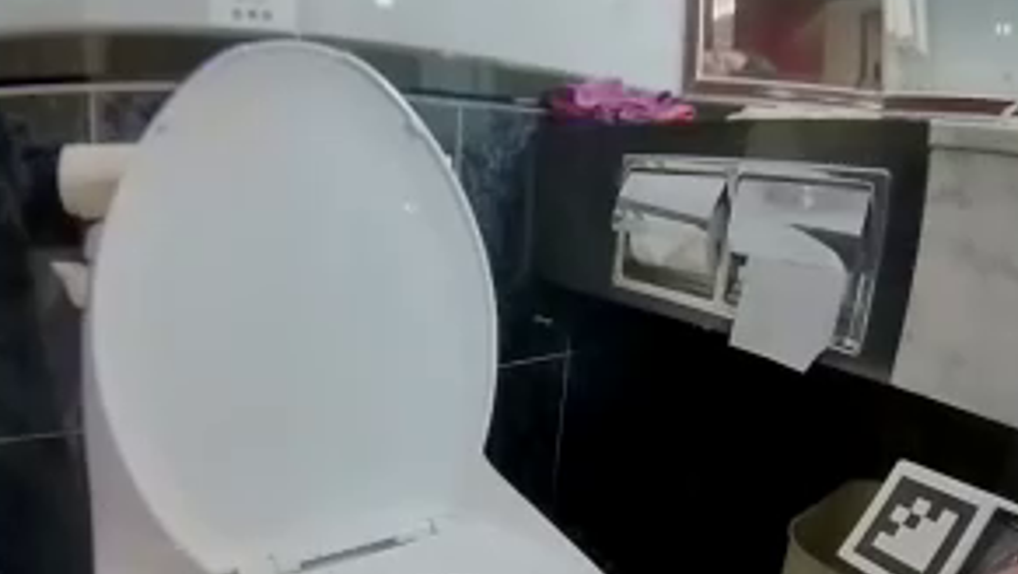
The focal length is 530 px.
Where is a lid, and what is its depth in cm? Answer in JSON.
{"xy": [295, 355], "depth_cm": 43.9}
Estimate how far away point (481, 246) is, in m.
0.51
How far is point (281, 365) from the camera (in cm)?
43.4
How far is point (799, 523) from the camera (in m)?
0.60
